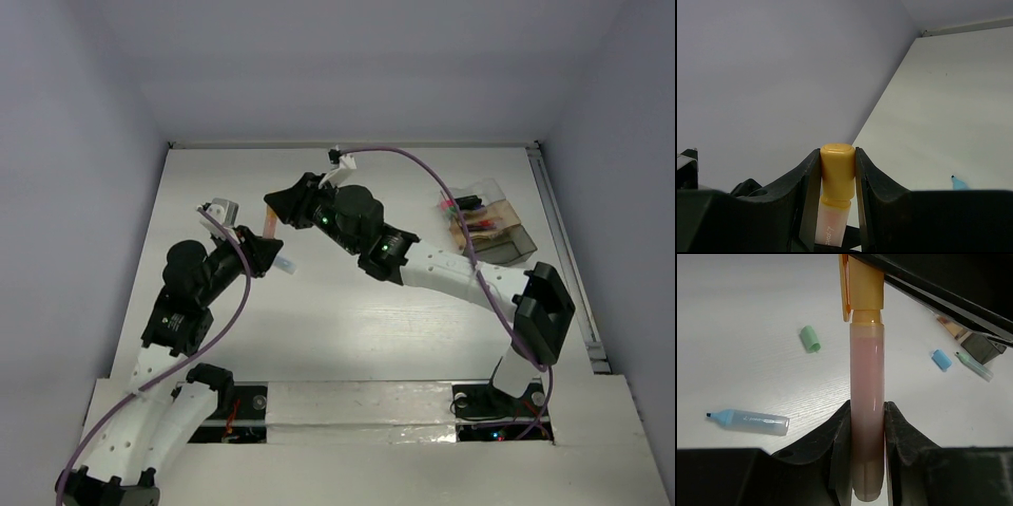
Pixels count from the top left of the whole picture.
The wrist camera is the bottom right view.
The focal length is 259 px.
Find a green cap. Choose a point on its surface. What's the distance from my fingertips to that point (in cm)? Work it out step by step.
Where the fingertips would meet: pixel (870, 405), depth ≈ 14.9 cm
Green cap: pixel (809, 338), depth ≈ 43.0 cm
Forward = object depth - fingertip depth = 43.0 - 14.9 = 28.1 cm
Right of the fingertips ≈ -11.2 cm
Down from the fingertips ≈ -8.1 cm
Distance = sqrt(forward^2 + right^2 + down^2) = sqrt(28.1^2 + (-11.2)^2 + (-8.1)^2) = 31.3 cm
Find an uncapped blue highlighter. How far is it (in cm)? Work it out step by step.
Location: (751, 421)
Edges: (746, 432), (748, 411)
Size in the image = sqrt((748 - 746)^2 + (432 - 411)^2) = 21 px
Actual size ≈ 2.8 cm
Distance = focal length * actual size / size in the image = 259 * 2.8 / 21 = 34.5 cm
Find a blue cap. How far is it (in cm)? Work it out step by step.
Location: (940, 360)
Edges: (933, 352), (949, 367)
Size in the image = sqrt((949 - 933)^2 + (367 - 352)^2) = 22 px
Actual size ≈ 4.6 cm
Distance = focal length * actual size / size in the image = 259 * 4.6 / 22 = 54.2 cm
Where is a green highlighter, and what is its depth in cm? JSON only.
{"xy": [975, 366], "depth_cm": 59.4}
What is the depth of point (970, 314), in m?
0.09
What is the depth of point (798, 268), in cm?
51.2
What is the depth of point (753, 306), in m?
0.43
